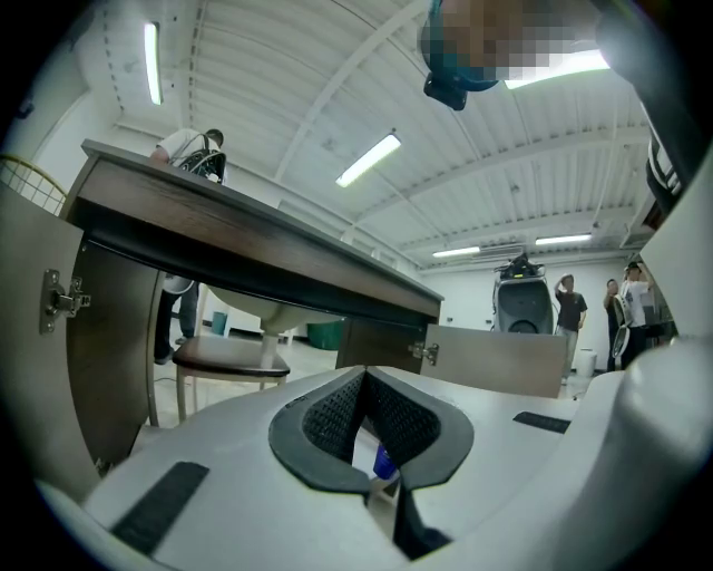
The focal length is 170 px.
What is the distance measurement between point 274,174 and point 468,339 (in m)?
3.419

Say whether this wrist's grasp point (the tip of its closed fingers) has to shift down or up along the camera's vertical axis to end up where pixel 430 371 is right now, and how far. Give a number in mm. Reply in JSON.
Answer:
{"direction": "down", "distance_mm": 181}

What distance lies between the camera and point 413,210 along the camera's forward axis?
298.9 centimetres

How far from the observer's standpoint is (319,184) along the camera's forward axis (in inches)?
107.56

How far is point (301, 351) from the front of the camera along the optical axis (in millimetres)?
2138

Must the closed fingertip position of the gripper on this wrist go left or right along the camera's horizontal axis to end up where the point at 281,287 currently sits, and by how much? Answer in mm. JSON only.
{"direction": "left", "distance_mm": 105}

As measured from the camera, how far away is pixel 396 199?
8.839 feet

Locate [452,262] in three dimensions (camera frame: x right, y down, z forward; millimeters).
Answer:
(2596, -629, 4330)

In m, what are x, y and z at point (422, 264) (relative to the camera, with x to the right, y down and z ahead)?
(1.905, -0.614, 4.887)

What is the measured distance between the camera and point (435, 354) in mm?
412

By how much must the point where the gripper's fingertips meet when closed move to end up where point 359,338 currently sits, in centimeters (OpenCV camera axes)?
(-0.9, 16.5, 56.0)

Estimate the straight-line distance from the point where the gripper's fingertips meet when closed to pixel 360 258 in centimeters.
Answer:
17.5

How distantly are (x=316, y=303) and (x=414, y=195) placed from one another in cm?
276.2

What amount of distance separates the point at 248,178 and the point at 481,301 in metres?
5.649

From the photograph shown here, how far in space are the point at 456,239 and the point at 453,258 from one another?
1.029 meters

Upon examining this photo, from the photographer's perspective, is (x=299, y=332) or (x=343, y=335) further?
(x=299, y=332)

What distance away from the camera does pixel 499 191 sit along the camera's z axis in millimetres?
1945

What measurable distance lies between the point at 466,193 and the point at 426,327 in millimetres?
2829

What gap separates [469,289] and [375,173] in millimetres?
3670

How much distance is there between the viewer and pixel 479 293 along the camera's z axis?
3.783 m

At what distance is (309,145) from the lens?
6.345 ft

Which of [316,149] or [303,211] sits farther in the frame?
[303,211]

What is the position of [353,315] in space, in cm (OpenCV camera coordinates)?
(-1.0, 5.1, 28.1)

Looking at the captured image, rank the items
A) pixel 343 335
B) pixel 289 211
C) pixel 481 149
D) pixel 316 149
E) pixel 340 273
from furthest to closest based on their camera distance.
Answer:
pixel 289 211 → pixel 316 149 → pixel 481 149 → pixel 343 335 → pixel 340 273

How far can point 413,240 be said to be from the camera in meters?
4.096

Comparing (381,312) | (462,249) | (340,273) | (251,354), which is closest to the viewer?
(340,273)

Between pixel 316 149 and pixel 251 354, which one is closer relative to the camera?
pixel 251 354
